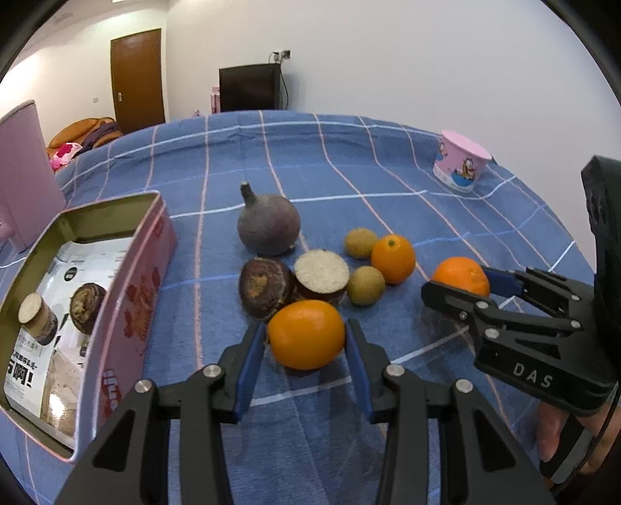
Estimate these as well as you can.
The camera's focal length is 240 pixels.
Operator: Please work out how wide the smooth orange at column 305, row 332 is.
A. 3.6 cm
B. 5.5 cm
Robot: A. 3.6 cm
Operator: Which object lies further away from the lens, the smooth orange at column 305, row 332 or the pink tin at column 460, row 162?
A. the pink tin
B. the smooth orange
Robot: A. the pink tin
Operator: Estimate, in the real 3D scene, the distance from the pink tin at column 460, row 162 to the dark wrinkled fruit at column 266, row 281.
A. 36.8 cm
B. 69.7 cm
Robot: A. 36.8 cm
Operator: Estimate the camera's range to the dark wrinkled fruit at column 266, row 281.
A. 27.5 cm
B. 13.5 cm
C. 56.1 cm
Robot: B. 13.5 cm
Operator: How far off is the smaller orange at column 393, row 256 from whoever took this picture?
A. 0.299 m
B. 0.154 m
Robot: B. 0.154 m
